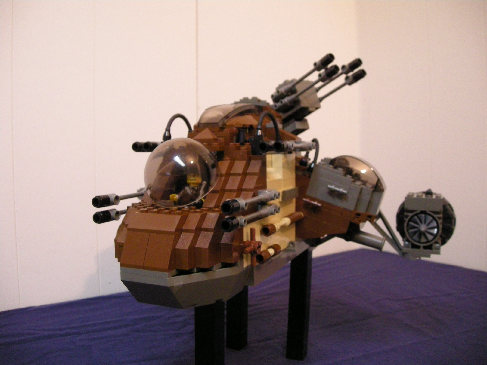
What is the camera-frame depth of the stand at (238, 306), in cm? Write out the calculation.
Edge pixels: (303, 251), (303, 359)
Actual span across the line of sight ~ 9.5 cm
Apparent span = 359 - 251 = 108 px
Focal length ~ 490 px
Distance from the camera = focal length * actual span / apparent span = 490 * 9.5 / 108 = 43.1 cm
